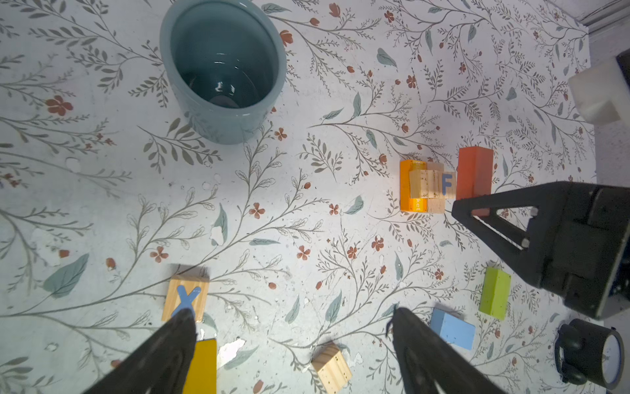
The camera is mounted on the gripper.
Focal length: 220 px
1. how far away is point column 235, row 91 from the camera in this shot
0.208 m
2. how far away is point column 558, row 96 from the camera in this shot
0.414 m
3. how far away is point column 420, row 138 from the camera in this shot
0.292 m
4. how far away is point column 49, row 189 from the camera in this shot
0.163 m
5. how far away is point column 487, row 203 from the camera in this shot
0.188 m
